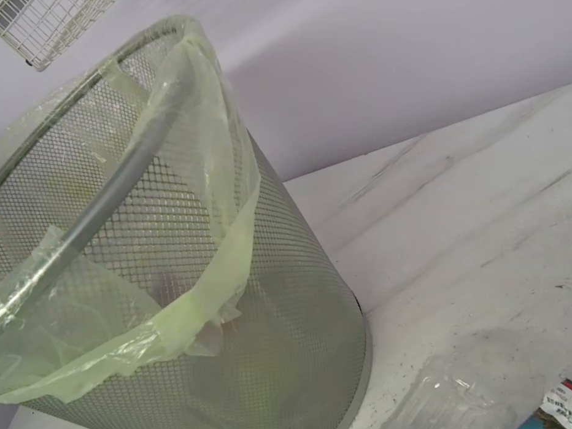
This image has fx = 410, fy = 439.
Tell which is farther away: the surface at 381,381 or the surface at 202,127. Answer: the surface at 381,381
When you look at this photo, can you tell me which of the two, the surface at 428,147 or the surface at 120,116, is positioned farther away from the camera that took it? Answer: the surface at 428,147
From where this photo was taken, how far away is the surface at 255,0? Answer: roughly 47.1 centimetres
For this image, determine the depth of the surface at 474,50. Answer: roughly 46.7 centimetres
From the camera, how far is the surface at 464,42? Answer: roughly 46.4 centimetres
